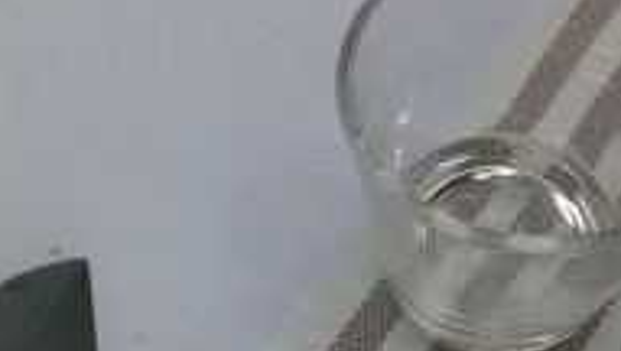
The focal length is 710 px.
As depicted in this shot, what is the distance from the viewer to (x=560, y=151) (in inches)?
8.46

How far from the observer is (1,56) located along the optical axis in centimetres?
27.1

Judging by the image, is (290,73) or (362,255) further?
(290,73)

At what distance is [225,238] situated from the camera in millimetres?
218

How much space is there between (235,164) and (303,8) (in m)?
0.066

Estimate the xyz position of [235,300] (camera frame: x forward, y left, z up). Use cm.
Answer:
(20.8, 2.2, -3.7)

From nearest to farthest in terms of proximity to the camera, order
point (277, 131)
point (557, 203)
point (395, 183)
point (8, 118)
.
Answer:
point (395, 183) < point (557, 203) < point (277, 131) < point (8, 118)

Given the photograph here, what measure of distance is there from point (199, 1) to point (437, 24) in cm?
12.6

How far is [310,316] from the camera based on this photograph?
20.2 centimetres

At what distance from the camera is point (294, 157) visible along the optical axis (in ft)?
0.754

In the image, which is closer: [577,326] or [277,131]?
[577,326]

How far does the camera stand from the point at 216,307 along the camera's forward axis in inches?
8.17

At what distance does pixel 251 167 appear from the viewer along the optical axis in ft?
0.755

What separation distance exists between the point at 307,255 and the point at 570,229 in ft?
0.249

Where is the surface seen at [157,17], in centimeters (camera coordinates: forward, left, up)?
(26.8, 5.7, 5.8)

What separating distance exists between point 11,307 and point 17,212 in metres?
0.164

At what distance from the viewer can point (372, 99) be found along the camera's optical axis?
6.06 inches
